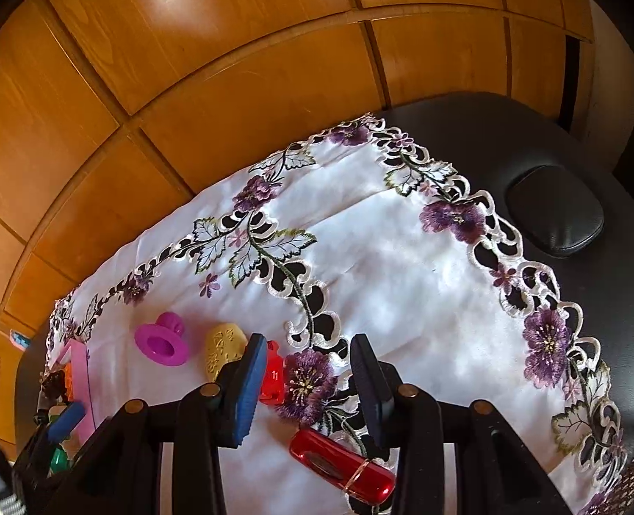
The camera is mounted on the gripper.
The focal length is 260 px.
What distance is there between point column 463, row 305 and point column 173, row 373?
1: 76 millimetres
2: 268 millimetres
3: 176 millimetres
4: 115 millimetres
2
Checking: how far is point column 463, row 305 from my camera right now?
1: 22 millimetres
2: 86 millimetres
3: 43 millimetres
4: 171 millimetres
4
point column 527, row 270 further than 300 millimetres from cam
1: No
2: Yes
1
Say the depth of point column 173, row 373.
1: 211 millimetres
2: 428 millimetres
1
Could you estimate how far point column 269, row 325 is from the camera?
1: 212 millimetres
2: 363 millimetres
1
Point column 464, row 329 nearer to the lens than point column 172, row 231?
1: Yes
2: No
1
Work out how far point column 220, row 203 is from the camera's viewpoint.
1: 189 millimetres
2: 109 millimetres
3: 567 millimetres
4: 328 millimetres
4
